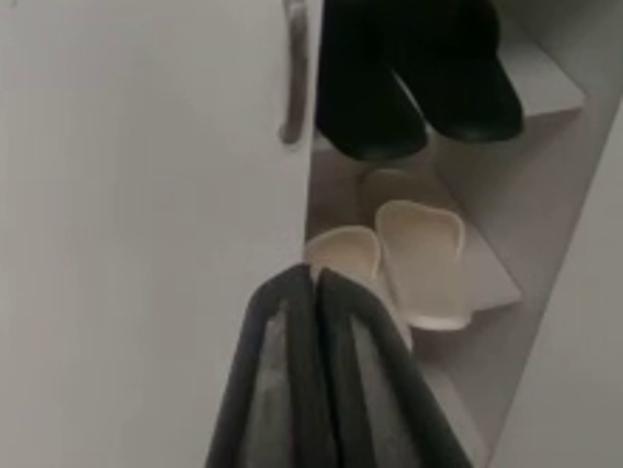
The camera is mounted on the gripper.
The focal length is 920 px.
Looking through the camera, point x=156, y=407 is about 693 millimeters away.
Point x=83, y=429 appears at a camera distance of 679 millimeters.
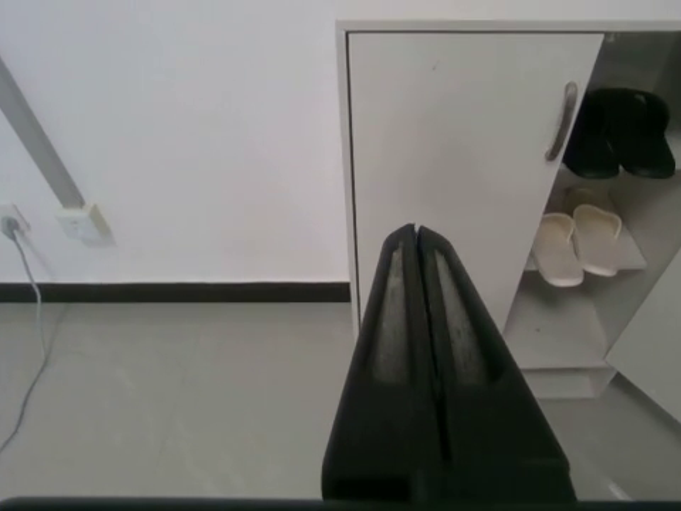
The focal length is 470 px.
Looking through the camera, point x=332, y=322 is about 1157 millimeters away.
Point x=266, y=466 appears at a camera distance of 949 millimeters.
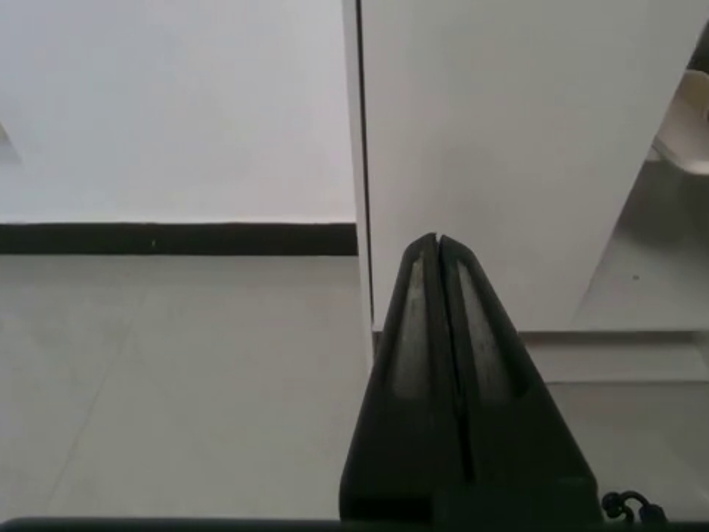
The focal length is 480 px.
Looking through the camera, point x=241, y=293 is about 858 millimeters away.
Point x=483, y=96 appears at a camera distance of 379 millimeters.
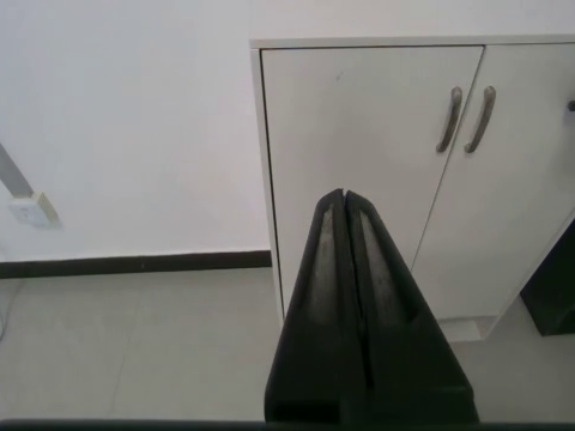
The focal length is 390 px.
Looking through the camera, point x=143, y=50 is about 729 millimeters away.
Point x=144, y=359 appears at a camera distance of 1013 millimeters.
